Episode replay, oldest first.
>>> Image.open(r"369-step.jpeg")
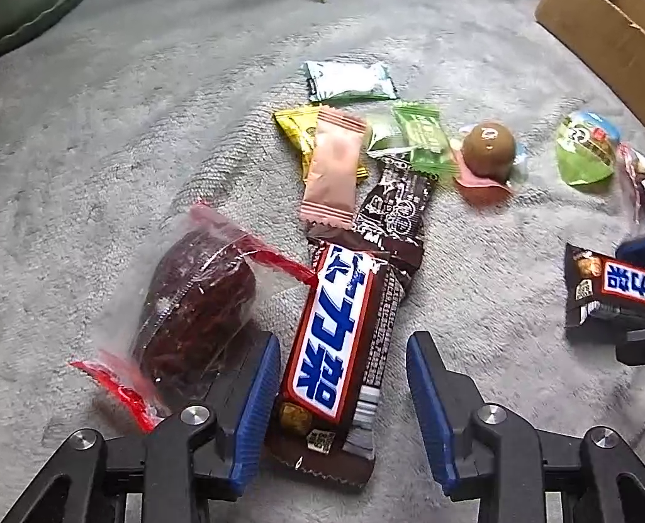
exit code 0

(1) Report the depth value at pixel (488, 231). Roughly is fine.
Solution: Close to 153 millimetres.
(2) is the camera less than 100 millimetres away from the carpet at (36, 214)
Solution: no
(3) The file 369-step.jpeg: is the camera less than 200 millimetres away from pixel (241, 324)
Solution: yes
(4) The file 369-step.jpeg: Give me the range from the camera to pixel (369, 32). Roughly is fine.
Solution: Looks like 196 millimetres.
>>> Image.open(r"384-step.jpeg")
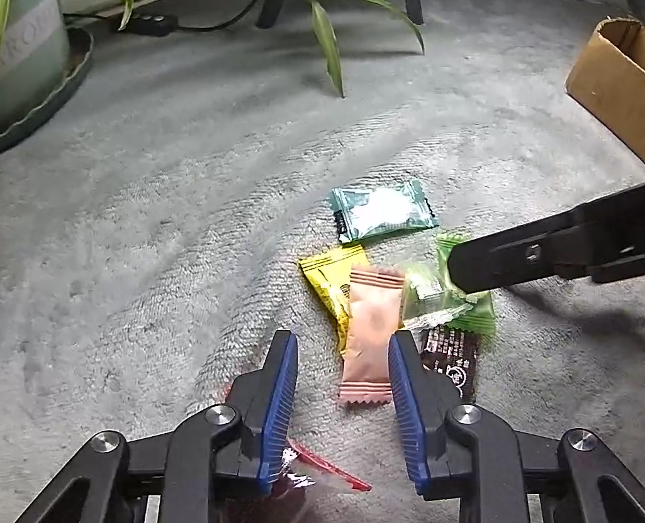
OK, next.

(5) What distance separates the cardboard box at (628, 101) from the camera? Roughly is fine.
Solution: 186 millimetres from the camera.
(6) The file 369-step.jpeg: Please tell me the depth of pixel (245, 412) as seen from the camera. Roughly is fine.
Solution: It's 73 millimetres away.
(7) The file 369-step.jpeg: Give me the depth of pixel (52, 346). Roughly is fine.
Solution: About 118 millimetres from the camera.
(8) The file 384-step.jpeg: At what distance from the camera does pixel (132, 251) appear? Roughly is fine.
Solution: That's 154 millimetres.
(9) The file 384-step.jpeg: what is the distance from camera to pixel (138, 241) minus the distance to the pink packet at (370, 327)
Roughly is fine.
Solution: Roughly 24 millimetres farther from the camera.
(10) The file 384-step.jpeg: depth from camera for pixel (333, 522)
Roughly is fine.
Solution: The camera is 109 millimetres from pixel (333, 522).
